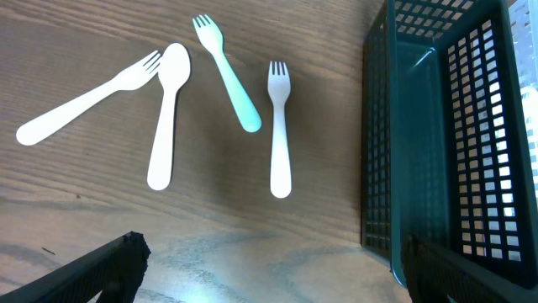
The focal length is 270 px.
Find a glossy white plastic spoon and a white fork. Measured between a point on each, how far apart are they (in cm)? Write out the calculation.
Glossy white plastic spoon: pixel (174, 68), depth ≈ 30.4 cm
White fork: pixel (279, 85), depth ≈ 31.5 cm
Difference across the image ≈ 11.9 cm
Depth difference = 31.5 - 30.4 = 1.1 cm
Total distance = sqrt(difference across the image^2 + depth difference^2) = sqrt(11.9^2 + 1.1^2) = 12.0 cm
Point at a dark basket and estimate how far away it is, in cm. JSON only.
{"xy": [447, 186], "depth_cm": 31.0}
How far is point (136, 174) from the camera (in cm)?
27.6
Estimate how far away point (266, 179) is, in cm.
29.1
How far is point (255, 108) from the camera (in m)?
0.308
